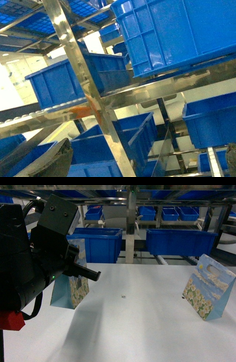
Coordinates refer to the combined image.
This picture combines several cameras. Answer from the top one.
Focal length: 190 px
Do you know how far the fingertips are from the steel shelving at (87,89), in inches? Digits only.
13.8

